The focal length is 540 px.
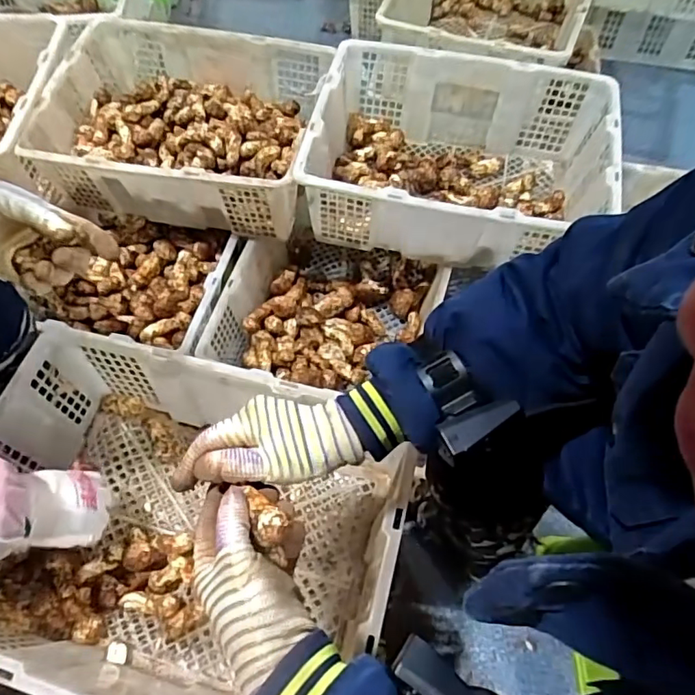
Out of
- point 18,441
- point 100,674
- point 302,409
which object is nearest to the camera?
point 302,409

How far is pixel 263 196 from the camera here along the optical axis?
88.3 centimetres

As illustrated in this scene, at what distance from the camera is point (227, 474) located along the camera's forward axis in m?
0.420

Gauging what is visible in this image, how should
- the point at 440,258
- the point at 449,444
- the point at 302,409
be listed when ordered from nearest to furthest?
the point at 449,444 → the point at 302,409 → the point at 440,258

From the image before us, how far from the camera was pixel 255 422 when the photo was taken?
0.434 metres

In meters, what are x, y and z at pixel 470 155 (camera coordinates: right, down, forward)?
(0.233, -0.369, 1.059)

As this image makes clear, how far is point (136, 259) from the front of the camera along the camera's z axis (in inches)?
43.54

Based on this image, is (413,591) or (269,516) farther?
(413,591)

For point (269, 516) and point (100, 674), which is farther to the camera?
point (100, 674)

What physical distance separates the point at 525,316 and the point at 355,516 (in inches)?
15.82

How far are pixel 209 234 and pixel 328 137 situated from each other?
0.294 meters

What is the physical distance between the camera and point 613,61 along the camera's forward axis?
4.782ft

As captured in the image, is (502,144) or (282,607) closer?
(282,607)

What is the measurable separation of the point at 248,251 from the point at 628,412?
78.0 centimetres

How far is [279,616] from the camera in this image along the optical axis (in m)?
0.357

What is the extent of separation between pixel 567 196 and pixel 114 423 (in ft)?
2.730

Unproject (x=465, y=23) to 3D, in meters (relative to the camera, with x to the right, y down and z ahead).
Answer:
(0.263, -0.728, 1.245)

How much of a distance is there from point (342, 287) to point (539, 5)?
32.71 inches

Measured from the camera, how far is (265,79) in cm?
105.9

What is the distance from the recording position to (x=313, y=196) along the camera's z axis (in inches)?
34.24

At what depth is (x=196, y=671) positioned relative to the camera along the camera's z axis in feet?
2.052

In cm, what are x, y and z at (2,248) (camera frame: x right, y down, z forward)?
(-32.2, -9.2, 49.5)

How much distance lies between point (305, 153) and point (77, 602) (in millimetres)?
690
